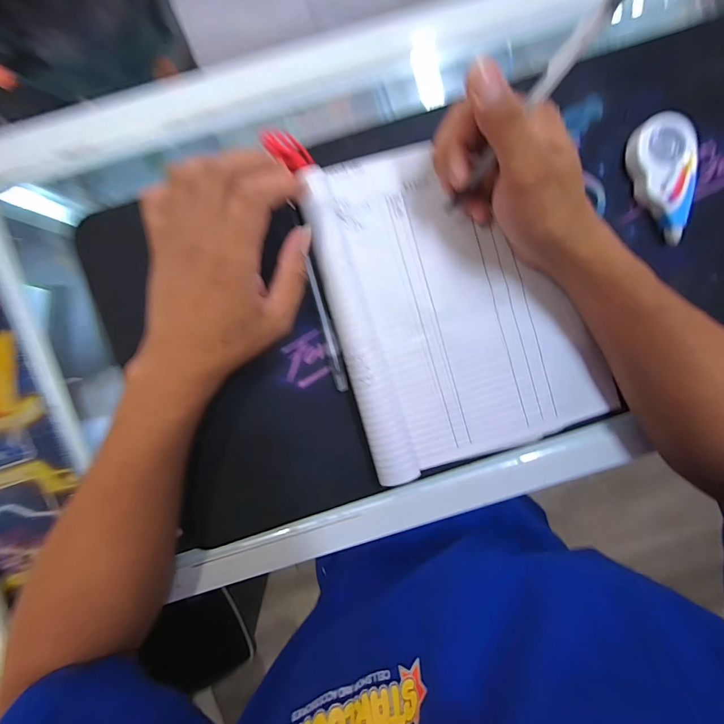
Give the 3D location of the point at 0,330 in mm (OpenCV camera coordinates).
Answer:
(-293, -26, 302)

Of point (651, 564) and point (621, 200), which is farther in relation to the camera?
point (651, 564)

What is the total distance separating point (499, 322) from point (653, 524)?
136.5 cm

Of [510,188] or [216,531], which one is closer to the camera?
[510,188]

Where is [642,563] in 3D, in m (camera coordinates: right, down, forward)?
(0.977, 0.701, 1.297)

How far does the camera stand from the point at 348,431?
0.322 meters

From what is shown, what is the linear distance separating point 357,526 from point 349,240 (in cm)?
24.3

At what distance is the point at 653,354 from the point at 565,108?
0.201 meters

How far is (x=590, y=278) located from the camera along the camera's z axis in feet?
0.855

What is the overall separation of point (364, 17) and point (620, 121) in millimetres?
1451

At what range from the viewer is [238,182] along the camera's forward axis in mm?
210

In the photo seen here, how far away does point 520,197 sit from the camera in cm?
22.5

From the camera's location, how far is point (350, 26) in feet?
4.306

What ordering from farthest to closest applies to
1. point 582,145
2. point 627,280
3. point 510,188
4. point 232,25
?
1. point 232,25
2. point 582,145
3. point 627,280
4. point 510,188

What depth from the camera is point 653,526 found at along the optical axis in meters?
1.224

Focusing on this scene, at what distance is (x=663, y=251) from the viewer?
1.031ft

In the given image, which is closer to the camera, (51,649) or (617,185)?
(51,649)

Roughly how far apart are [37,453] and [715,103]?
62.3 cm

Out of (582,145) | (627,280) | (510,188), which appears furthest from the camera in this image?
(582,145)

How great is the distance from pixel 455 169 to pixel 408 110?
11.0 cm

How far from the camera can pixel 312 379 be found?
31.8cm

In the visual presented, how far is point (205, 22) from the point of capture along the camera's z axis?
123.3 cm

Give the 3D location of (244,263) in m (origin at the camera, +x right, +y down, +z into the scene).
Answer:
(-0.072, -0.060, 0.226)
